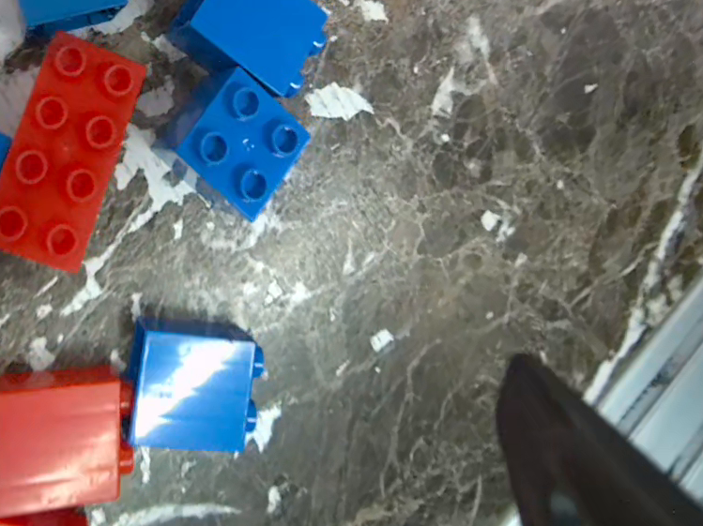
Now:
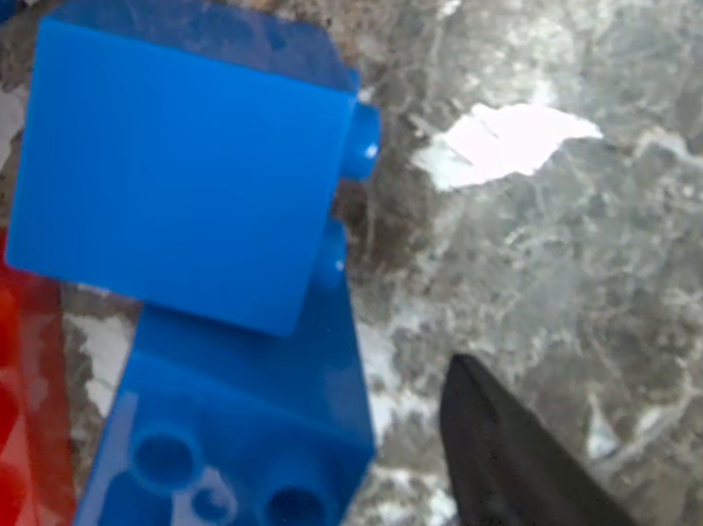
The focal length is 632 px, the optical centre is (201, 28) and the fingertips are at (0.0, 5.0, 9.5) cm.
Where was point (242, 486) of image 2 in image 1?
[269, 129]
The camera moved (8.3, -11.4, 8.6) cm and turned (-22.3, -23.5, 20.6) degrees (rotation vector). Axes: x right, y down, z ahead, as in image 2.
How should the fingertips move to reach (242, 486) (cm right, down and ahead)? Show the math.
In image 1: (269, 129)
Lens distortion: small
Without the rotation = (269, 129) rotated by (22.3, 23.5, -20.6) degrees = (553, -212)
Disparity in y = -212 - 486 = -698 px
Pixels from centre = -212 - 28 = -240 px
Depth = (focal length · move down - pixels from centre · move ahead) / disparity = (632 · (-11.4) - (-240) · 8.6) / (-698) = (-7204.8 - (-2064)) / (-698) = -5140.8 / (-698) = 7.4 cm
Right of the camera ≈ 0.5 cm
Down from the camera ≈ 5.0 cm
Offset = (right, down, depth) - fingertips = (0.5, 5.0, 7.4) - (0.0, 5.0, 9.5) = (0.5, 0.0, -2.1) cm
Would the fingertips close on that exact spot? maybe
